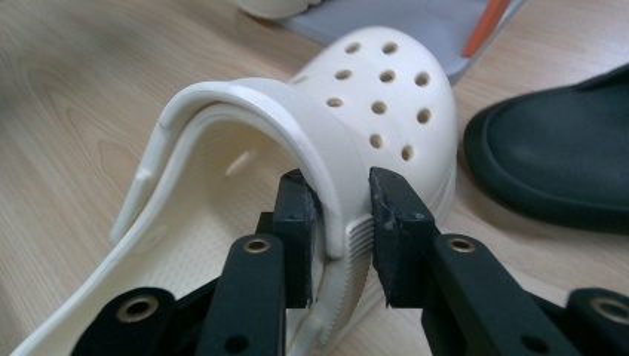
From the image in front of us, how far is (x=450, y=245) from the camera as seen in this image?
70 millimetres

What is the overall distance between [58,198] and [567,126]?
0.329m

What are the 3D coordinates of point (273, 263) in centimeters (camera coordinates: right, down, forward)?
(-0.8, 1.7, 6.5)

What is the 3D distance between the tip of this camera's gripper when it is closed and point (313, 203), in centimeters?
2.5

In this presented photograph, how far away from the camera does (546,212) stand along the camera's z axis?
159 mm

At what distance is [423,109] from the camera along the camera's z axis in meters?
0.142

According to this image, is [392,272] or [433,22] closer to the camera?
[392,272]

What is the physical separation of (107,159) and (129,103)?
0.186 ft

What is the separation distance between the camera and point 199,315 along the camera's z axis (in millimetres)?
65

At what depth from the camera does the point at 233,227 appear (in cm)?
18.5

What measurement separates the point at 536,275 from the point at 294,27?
259 mm

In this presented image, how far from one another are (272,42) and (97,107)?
160 mm

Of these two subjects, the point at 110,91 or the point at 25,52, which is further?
the point at 25,52

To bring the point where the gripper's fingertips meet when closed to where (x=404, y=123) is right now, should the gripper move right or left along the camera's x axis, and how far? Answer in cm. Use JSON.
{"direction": "right", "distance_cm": 2.9}

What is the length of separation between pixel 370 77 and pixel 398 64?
17 mm

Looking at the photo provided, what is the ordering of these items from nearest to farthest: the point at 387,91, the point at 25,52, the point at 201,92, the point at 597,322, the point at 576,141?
the point at 597,322, the point at 201,92, the point at 387,91, the point at 576,141, the point at 25,52

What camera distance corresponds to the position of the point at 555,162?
0.166 meters

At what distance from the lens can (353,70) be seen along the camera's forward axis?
5.93 inches

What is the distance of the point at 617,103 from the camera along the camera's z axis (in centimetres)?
17.7

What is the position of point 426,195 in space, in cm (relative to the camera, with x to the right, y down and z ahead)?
(4.7, 0.7, 13.4)

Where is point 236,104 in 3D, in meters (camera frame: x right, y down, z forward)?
(-0.024, -0.022, 0.099)

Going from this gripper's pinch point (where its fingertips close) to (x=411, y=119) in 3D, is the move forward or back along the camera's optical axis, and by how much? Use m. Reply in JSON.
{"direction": "forward", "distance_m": 0.023}

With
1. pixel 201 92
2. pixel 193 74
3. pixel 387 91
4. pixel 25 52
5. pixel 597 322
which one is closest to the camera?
pixel 597 322

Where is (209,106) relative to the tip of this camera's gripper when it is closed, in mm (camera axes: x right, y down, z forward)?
(-45, -32, 0)

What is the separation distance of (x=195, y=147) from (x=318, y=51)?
6.83 inches

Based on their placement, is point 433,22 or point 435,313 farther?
point 433,22

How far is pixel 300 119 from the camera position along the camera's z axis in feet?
0.299
